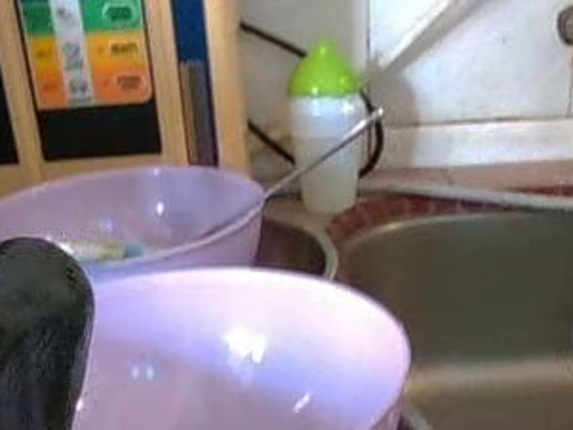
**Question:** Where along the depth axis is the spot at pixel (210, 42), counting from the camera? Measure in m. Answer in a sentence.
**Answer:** As far as I can tell, the spot at pixel (210, 42) is 0.44 m from the camera.

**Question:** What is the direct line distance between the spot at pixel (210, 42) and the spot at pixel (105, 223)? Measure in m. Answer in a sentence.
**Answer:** Between the spot at pixel (210, 42) and the spot at pixel (105, 223), the distance is 0.12 m.

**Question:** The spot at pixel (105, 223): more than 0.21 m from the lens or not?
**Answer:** Yes

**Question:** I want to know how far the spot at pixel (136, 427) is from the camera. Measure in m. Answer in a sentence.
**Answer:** The spot at pixel (136, 427) lies at roughly 0.26 m from the camera.

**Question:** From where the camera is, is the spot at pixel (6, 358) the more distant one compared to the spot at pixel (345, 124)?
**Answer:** No

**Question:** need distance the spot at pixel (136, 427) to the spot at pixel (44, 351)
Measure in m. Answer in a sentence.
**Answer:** The direct distance between the spot at pixel (136, 427) and the spot at pixel (44, 351) works out to 0.19 m.

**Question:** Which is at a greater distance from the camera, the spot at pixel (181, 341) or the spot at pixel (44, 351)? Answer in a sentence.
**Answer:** Looking at the spot at pixel (181, 341) and the spot at pixel (44, 351), the one further back is the spot at pixel (181, 341).

